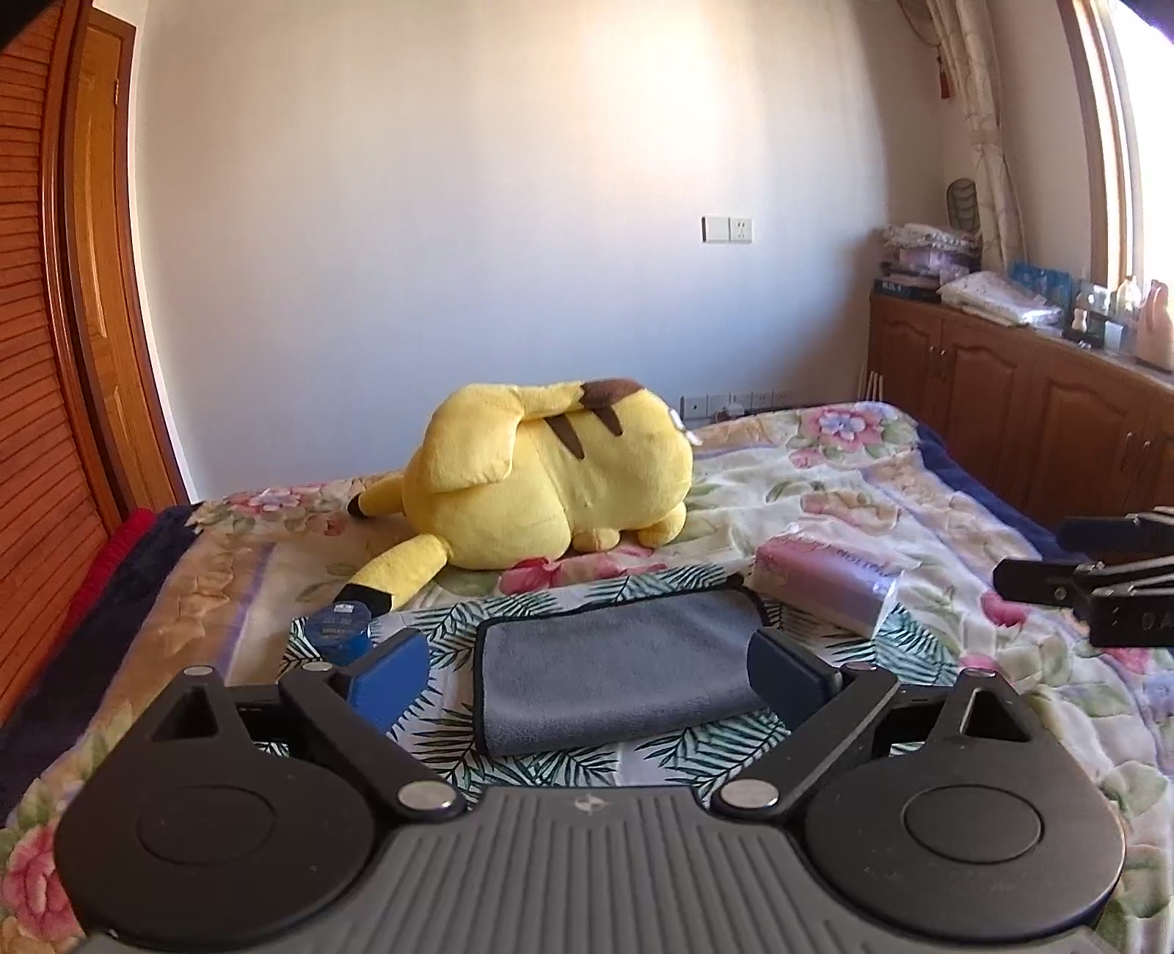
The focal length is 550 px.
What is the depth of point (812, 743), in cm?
7.1
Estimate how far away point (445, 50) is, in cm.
111.8
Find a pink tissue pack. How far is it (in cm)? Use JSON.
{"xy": [829, 581], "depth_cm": 50.9}
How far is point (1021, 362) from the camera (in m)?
1.070
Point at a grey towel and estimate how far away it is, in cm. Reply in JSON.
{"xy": [658, 664], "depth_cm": 47.7}
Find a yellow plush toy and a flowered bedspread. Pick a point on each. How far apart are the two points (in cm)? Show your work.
Yellow plush toy: pixel (511, 475), depth ~ 64.3 cm
Flowered bedspread: pixel (845, 472), depth ~ 86.5 cm
Difference in the image plane ~ 52.9 cm
Depth difference = 86.5 - 64.3 = 22.2 cm
Straight-line distance = sqrt(difference in the image plane**2 + depth difference**2) = sqrt(52.9**2 + 22.2**2) = 57.4 cm
